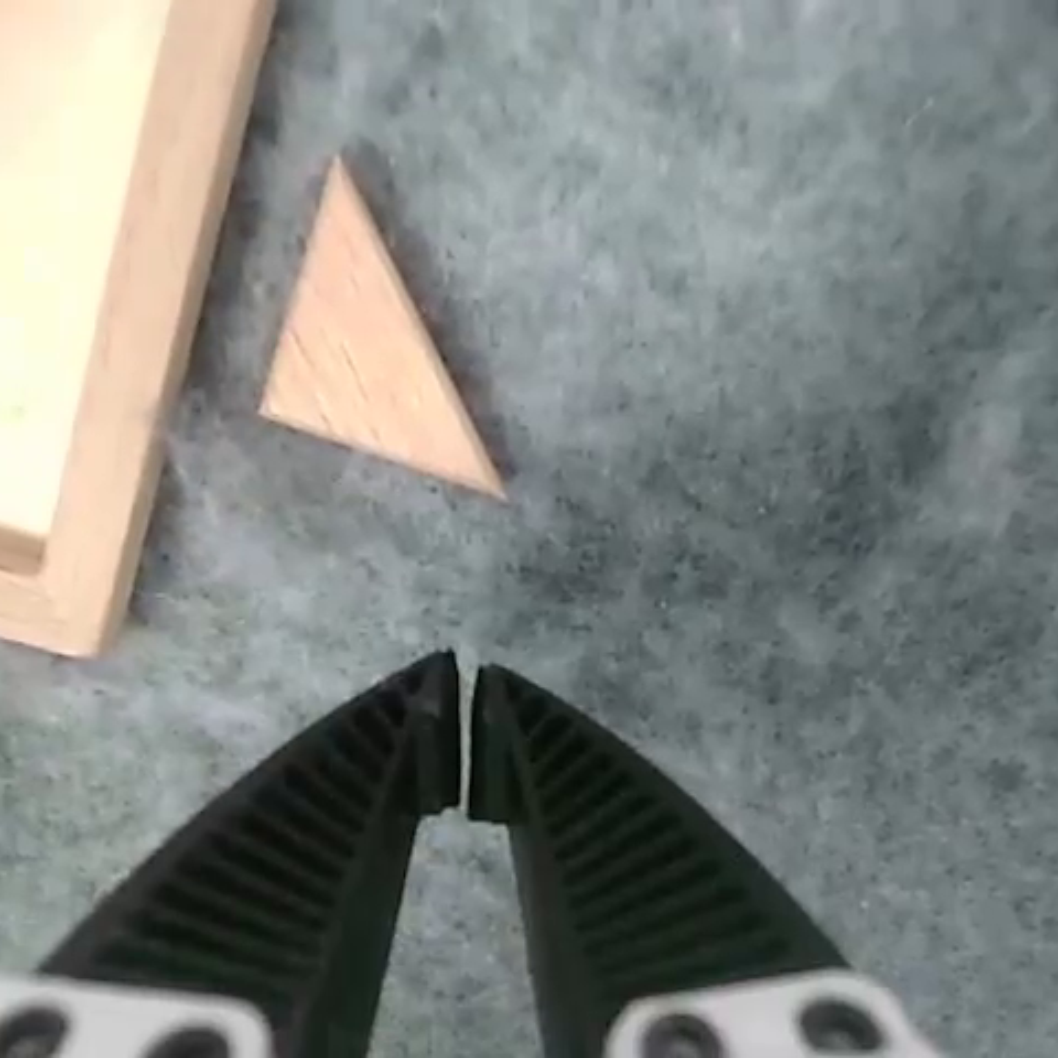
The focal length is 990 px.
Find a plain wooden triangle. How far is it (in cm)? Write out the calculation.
Location: (366, 351)
Edges: (260, 406), (424, 325)
Size in pixels = sqrt((424 - 260)^2 + (406 - 325)^2) = 183 px
Actual size ≈ 2.4 cm
Distance = focal length * actual size / size in pixels = 990 * 2.4 / 183 = 13.0 cm
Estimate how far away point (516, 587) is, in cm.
14.2
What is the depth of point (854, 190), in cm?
13.4
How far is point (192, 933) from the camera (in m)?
0.08
